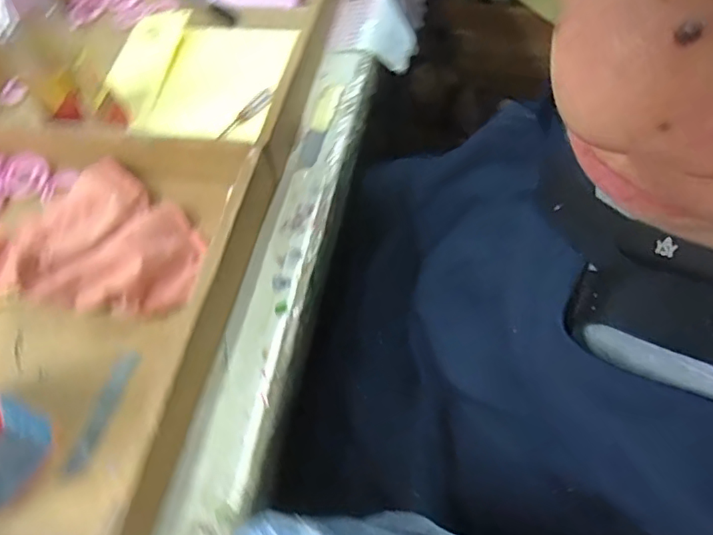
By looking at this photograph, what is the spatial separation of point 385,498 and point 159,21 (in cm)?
59.3

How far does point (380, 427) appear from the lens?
54.4 centimetres

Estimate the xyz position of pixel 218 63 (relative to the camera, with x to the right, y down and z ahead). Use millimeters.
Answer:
(-161, -238, 613)

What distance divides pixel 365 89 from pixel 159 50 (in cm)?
27.2

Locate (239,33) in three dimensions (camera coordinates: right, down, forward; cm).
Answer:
(-14.0, -28.0, 63.0)

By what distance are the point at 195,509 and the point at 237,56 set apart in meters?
0.493

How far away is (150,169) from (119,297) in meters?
0.141

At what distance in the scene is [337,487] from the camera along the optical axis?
51.5 centimetres

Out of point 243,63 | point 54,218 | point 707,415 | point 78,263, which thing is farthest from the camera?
point 243,63

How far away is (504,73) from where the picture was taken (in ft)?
3.366

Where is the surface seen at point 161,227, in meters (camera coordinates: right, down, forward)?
(-0.169, -0.034, 0.455)

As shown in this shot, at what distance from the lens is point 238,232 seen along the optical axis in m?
0.431

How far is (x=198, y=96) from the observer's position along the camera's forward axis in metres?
0.596

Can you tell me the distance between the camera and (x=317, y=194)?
497mm

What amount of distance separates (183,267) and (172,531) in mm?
200

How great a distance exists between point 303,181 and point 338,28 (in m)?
0.235

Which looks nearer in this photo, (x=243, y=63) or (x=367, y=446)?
(x=367, y=446)

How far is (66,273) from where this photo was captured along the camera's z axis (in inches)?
16.64

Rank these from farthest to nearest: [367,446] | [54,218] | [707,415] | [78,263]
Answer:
[367,446] > [54,218] > [78,263] > [707,415]

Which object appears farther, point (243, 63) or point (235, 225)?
point (243, 63)

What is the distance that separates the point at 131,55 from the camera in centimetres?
62.7

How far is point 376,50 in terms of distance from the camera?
61.7cm

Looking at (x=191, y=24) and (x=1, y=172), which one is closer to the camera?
(x=1, y=172)
